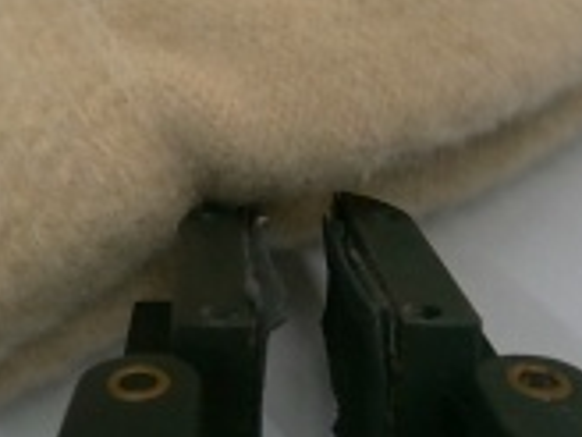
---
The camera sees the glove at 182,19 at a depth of 0.091 metres.
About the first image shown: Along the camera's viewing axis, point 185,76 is 0.088 metres out.
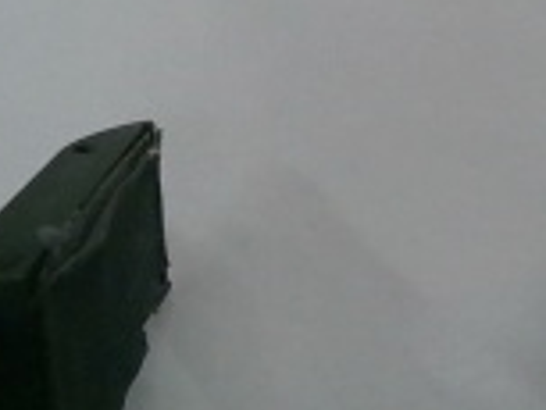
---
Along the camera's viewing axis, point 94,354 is 0.077 metres out.
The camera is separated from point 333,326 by 0.107 metres.
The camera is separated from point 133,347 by 0.087 metres.
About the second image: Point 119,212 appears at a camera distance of 0.081 metres.
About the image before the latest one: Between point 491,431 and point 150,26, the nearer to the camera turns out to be point 491,431.
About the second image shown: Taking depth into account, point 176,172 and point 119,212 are 0.039 metres apart.
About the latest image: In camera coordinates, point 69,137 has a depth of 0.126 metres.
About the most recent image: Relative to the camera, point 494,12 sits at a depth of 0.124 metres.
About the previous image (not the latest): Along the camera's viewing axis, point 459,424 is 0.073 metres out.
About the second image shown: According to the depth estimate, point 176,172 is 0.120 metres from the camera.
